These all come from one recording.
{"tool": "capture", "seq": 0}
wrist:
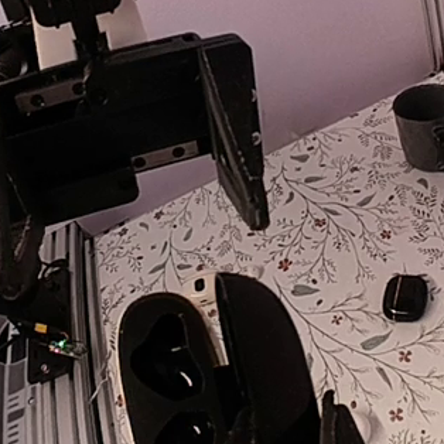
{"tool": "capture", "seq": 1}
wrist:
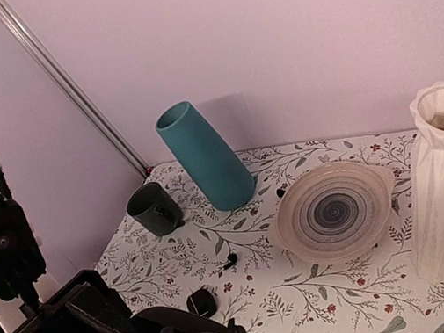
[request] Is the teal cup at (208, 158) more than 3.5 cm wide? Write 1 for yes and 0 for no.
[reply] 1
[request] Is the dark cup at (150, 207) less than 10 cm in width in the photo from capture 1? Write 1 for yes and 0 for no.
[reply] 1
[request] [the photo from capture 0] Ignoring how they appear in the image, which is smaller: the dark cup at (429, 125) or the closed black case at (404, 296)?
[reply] The closed black case.
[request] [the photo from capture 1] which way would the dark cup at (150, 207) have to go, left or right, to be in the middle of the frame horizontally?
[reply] Right.
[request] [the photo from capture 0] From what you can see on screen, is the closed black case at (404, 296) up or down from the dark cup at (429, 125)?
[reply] Down.
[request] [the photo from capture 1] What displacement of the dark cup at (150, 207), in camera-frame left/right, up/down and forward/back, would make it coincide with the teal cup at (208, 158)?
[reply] Right 10.9 cm, up 8.7 cm, back 7.8 cm.
